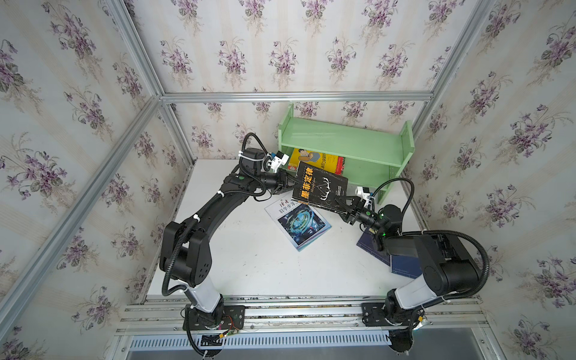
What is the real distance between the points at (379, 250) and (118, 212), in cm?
88.5
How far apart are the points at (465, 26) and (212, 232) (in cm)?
110.9
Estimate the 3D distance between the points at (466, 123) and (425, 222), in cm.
47.0
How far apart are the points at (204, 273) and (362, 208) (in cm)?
52.6
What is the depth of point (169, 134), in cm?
107.3
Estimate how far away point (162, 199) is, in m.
1.008
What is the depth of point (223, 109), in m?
1.083
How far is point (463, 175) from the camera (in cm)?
85.7
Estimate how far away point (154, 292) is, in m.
0.800
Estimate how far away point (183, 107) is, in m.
1.071
